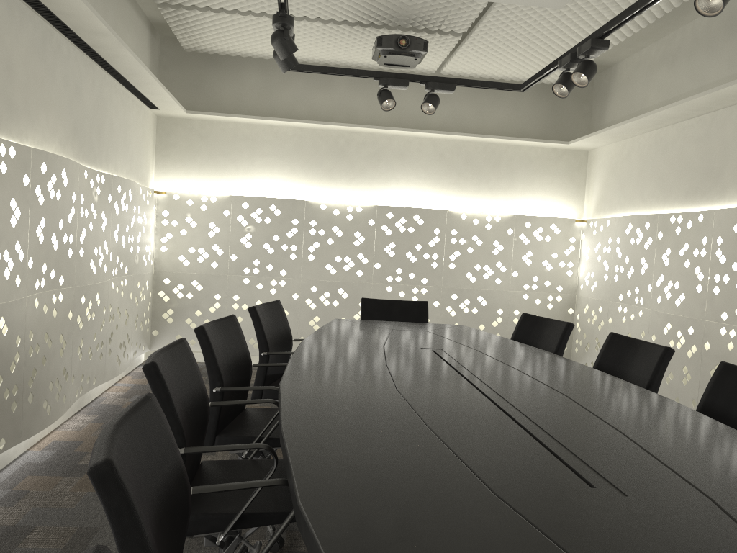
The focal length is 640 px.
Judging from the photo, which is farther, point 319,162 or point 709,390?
point 319,162

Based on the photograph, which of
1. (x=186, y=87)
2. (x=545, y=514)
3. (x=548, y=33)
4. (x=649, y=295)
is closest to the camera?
(x=545, y=514)

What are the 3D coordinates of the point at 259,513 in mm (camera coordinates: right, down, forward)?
(-279, 604, 1631)

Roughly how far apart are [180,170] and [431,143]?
2.12 meters

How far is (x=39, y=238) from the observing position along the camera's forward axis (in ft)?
10.0

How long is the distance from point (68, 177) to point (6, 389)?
3.59 feet

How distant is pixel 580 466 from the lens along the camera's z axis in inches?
51.5

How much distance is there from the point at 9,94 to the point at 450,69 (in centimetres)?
328

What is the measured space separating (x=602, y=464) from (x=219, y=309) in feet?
14.0

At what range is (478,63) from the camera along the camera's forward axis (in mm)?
4819

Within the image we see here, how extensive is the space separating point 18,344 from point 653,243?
385 cm

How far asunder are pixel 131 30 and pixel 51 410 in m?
2.66

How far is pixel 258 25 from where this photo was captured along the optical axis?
14.0ft

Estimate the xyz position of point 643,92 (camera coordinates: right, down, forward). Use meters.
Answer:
(2.05, -1.37, 4.76)

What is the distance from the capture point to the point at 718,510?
3.66 ft

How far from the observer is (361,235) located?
533cm

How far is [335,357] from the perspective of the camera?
236 centimetres

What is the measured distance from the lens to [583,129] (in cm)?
561

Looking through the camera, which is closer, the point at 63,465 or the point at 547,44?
the point at 63,465

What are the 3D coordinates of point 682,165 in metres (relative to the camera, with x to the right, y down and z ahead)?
(2.07, -0.73, 4.20)

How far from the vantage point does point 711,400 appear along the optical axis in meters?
2.15

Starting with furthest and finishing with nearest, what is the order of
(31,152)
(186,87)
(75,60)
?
(186,87) → (75,60) → (31,152)

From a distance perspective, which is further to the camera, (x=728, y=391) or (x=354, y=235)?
(x=354, y=235)
